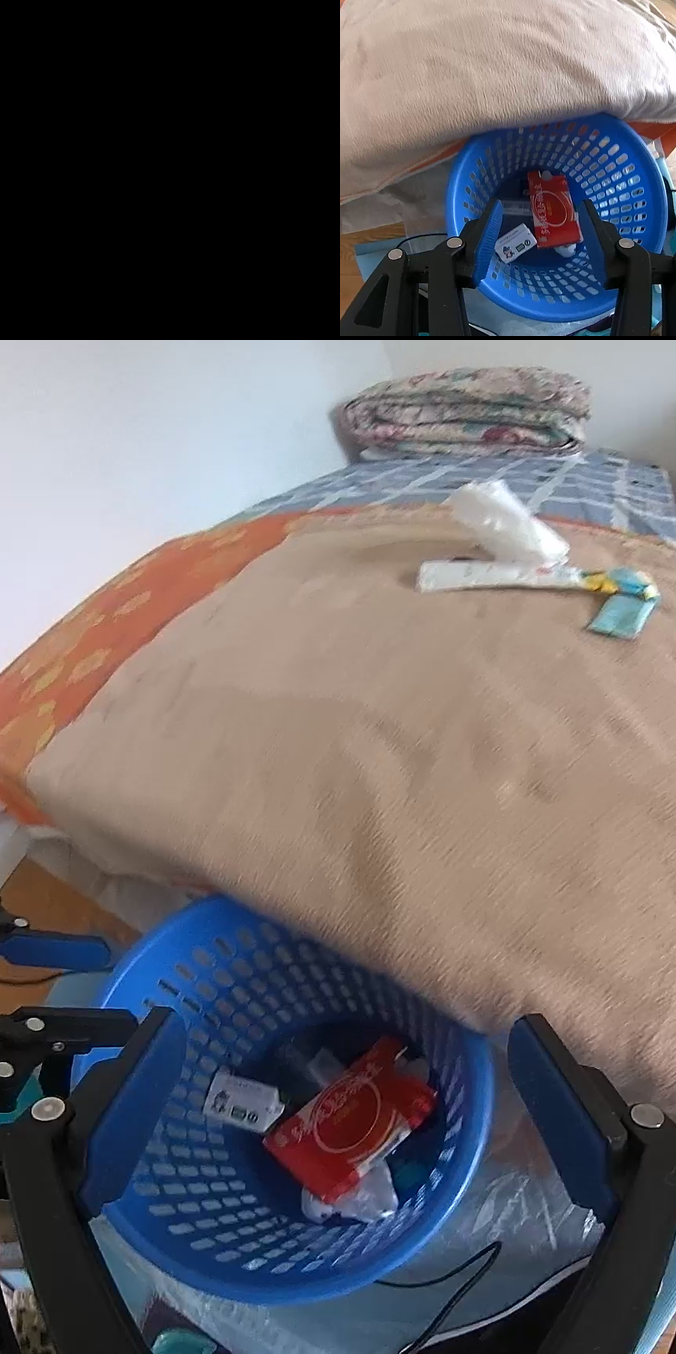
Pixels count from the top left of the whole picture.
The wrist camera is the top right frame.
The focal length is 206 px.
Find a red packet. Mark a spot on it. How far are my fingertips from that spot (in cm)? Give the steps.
Where the fingertips would meet: at (538, 205), depth ~ 13.1 cm
Red packet: at (555, 211), depth ~ 35.6 cm
Forward = object depth - fingertip depth = 35.6 - 13.1 = 22.5 cm
Right of the fingertips ~ 2.9 cm
Down from the fingertips ~ 7.3 cm
Total distance = sqrt(forward**2 + right**2 + down**2) = sqrt(22.5**2 + 2.9**2 + 7.3**2) = 23.8 cm
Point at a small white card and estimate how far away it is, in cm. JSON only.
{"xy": [516, 243], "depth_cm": 30.8}
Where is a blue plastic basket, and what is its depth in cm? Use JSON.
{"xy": [624, 171], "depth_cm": 28.2}
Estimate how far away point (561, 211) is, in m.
0.36
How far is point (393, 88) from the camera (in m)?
0.14
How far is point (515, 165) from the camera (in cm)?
37.5
